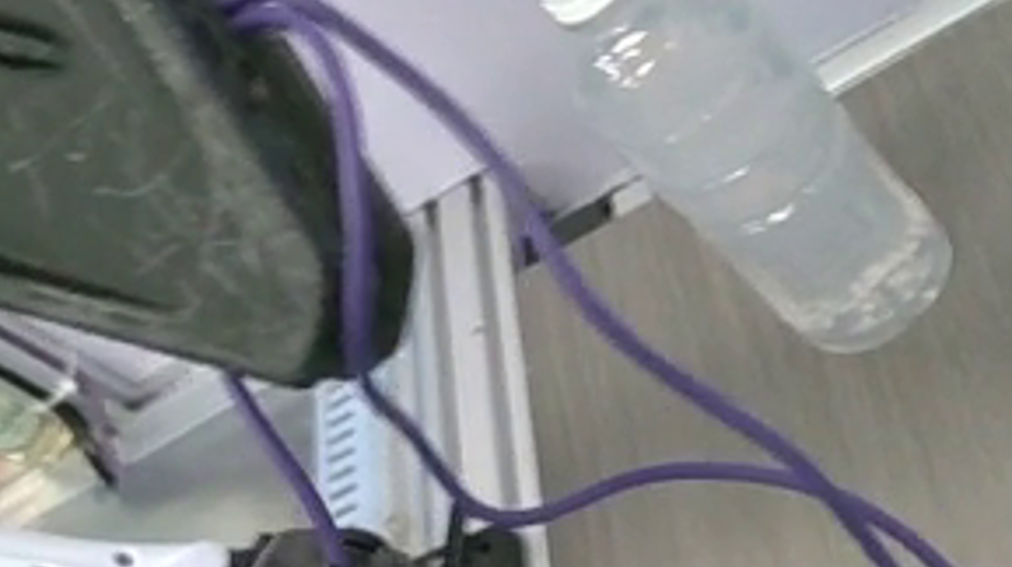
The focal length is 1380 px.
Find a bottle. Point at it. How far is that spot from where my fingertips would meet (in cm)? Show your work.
Where the fingertips would meet: at (336, 563), depth ~ 14.9 cm
Bottle: at (688, 82), depth ~ 42.6 cm
Forward = object depth - fingertip depth = 42.6 - 14.9 = 27.7 cm
Right of the fingertips ~ 10.4 cm
Down from the fingertips ~ -11.6 cm
Total distance = sqrt(forward**2 + right**2 + down**2) = sqrt(27.7**2 + 10.4**2 + (-11.6)**2) = 31.8 cm
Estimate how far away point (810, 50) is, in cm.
65.6
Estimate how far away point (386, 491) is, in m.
0.659
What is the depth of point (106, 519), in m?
0.817
